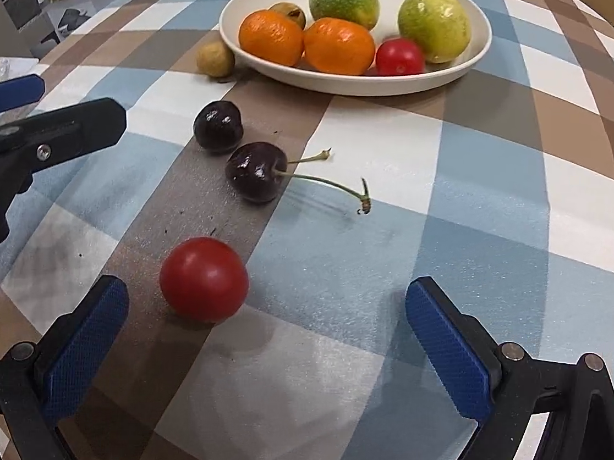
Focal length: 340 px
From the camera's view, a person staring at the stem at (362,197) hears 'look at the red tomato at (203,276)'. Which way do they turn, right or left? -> left
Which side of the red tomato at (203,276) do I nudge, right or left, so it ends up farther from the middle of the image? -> right
